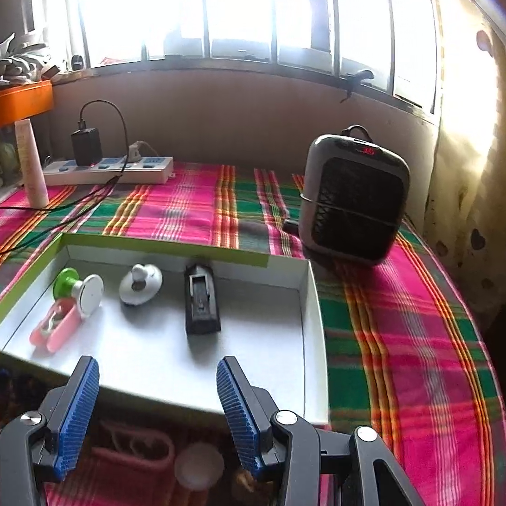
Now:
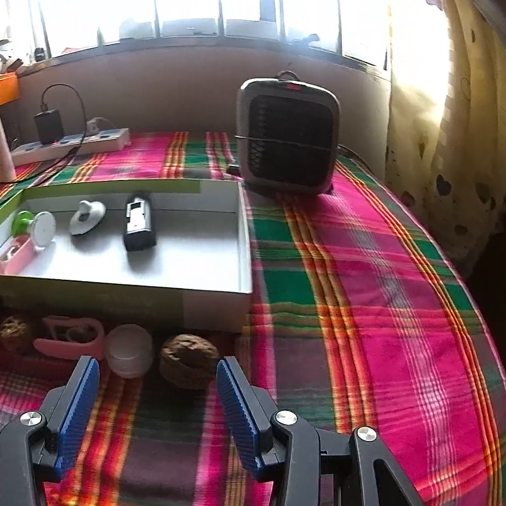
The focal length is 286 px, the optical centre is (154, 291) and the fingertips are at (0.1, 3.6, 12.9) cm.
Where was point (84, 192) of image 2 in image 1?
[135, 248]
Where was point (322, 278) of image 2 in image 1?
[377, 376]
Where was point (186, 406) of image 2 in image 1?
out of view
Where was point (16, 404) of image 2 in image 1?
out of view
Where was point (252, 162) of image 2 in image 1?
[316, 228]
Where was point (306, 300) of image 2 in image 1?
[362, 404]
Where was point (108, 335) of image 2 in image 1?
[179, 454]
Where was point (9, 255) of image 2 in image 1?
[51, 323]
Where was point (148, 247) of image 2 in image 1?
[211, 333]
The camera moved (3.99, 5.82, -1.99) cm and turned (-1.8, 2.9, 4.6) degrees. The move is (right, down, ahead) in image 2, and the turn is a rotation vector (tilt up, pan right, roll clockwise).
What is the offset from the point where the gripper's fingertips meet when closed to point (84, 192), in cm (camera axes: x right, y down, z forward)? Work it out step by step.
Match in image 1: (135, 248)
Lens distortion: too large to triangulate
Depth ≈ 28.2 cm
Right of the camera ≈ -7.4 cm
Down from the camera ≈ -10.4 cm
From the fingertips = (right, down, depth) - fingertips = (-7.4, -10.4, 28.2) - (0.1, 3.6, 12.9) = (-7.5, -14.0, 15.3) cm
Between the fingers? no
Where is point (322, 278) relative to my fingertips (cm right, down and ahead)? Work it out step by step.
Match in image 1: (377, 376)
Lens distortion: too large to triangulate
Depth ≈ 19.8 cm
Right of the camera ≈ 13.2 cm
Down from the camera ≈ -1.0 cm
From the fingertips = (right, down, depth) - fingertips = (13.2, -1.0, 19.8) - (0.1, 3.6, 12.9) = (13.1, -4.6, 6.9) cm
Between the fingers? no
